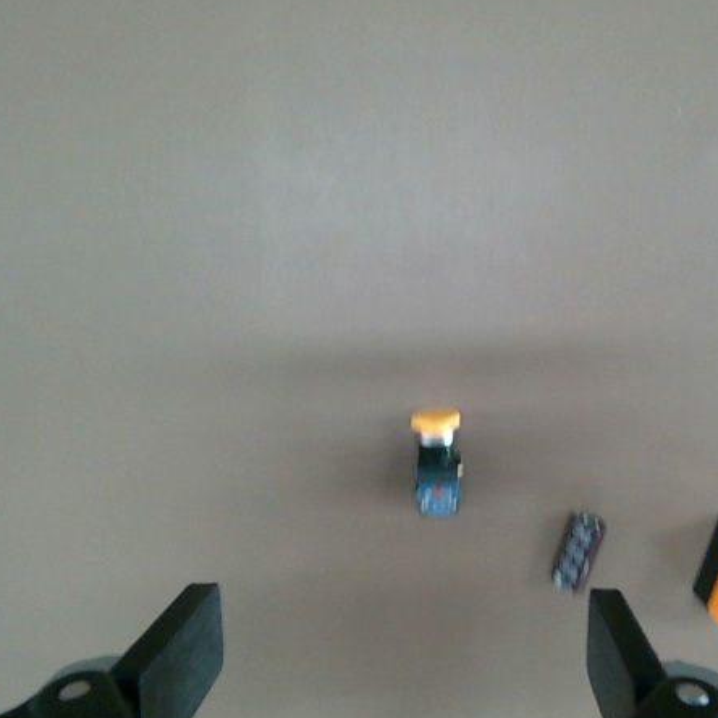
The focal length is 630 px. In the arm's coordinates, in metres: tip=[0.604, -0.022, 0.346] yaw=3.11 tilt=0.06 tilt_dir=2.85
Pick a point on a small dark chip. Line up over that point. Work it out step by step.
Small dark chip: pixel (578, 552)
Where the gripper would land: (407, 393)
Error right in the picture ≈ 0.138 m
Error up in the picture ≈ -0.134 m
Picture right, in the arm's axes = (cos(yaw), sin(yaw)) = (cos(3.11), sin(3.11)) = (-1.000, 0.032)
Picture up, in the arm's axes = (-sin(yaw), cos(yaw)) = (-0.032, -1.000)
Move = error right * picture right + error up * picture up = 0.138 * (-1.000, 0.032) + (-0.134) * (-0.032, -1.000) = (-0.134, 0.138) m
Goal = tip + move = (0.604, -0.022) + (-0.134, 0.138) = (0.470, 0.116) m
Distance to move = sqrt((-0.134)^2 + 0.138^2) = 0.192 m
Lined up already (within 0.02 m)? 0.192 >= 0.02, so no
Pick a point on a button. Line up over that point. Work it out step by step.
Button: pixel (437, 463)
Where the gripper would land: (407, 393)
Error right in the picture ≈ 0.022 m
Error up in the picture ≈ -0.053 m
Picture right, in the arm's axes = (cos(yaw), sin(yaw)) = (cos(3.11), sin(3.11)) = (-1.000, 0.032)
Picture up, in the arm's axes = (-sin(yaw), cos(yaw)) = (-0.032, -1.000)
Move = error right * picture right + error up * picture up = 0.022 * (-1.000, 0.032) + (-0.053) * (-0.032, -1.000) = (-0.020, 0.054) m
Goal = tip + move = (0.604, -0.022) + (-0.020, 0.054) = (0.584, 0.032) m
Distance to move = sqrt((-0.020)^2 + 0.054^2) = 0.058 m
Lined up already (within 0.02 m)? 0.058 >= 0.02, so no
